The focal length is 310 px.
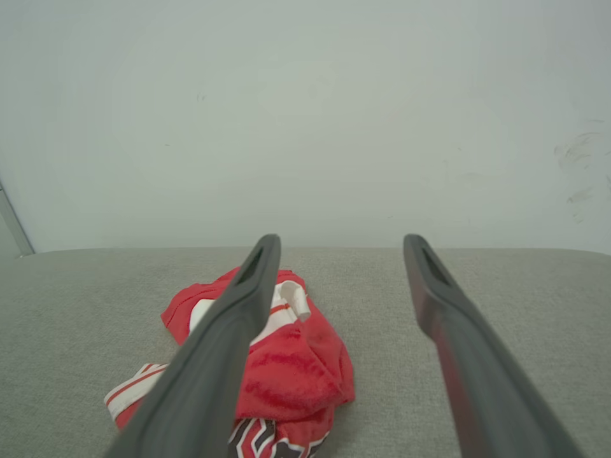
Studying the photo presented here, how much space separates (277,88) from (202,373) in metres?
0.63

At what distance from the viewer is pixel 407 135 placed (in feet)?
1.92

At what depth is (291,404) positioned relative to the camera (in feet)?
0.59

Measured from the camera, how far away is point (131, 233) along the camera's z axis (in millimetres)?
858

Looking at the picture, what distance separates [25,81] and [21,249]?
1.569ft

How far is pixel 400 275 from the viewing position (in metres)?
0.40

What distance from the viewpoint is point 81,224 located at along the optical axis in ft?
2.92

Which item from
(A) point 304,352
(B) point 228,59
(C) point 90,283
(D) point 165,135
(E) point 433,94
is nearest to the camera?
(A) point 304,352

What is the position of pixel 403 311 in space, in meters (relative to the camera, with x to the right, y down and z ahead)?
(0.105, 0.089, 0.327)

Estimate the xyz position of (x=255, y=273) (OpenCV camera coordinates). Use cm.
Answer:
(-1.4, 1.3, 9.3)

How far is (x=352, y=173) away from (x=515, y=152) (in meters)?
0.32

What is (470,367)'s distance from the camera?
6.1 cm

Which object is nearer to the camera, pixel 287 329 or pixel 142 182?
pixel 287 329

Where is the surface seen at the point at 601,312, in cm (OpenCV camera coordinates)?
(31.0, 8.9, 28.8)

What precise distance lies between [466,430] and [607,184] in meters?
0.72

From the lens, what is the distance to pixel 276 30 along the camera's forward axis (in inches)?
22.67

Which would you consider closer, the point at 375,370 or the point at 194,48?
the point at 375,370

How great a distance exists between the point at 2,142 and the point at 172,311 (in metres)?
0.87

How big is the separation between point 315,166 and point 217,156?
22.1 cm

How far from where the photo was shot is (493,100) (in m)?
0.52

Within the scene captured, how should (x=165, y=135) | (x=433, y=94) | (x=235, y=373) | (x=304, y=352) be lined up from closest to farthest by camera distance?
(x=235, y=373) → (x=304, y=352) → (x=433, y=94) → (x=165, y=135)

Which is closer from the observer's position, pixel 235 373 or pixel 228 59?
pixel 235 373

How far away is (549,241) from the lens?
1.936 feet
